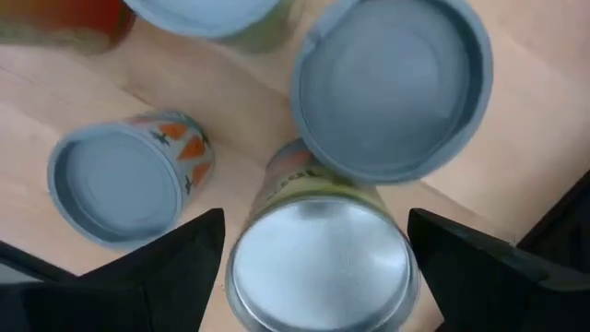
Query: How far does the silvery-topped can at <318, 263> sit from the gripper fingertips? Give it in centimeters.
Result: 2.0 centimeters
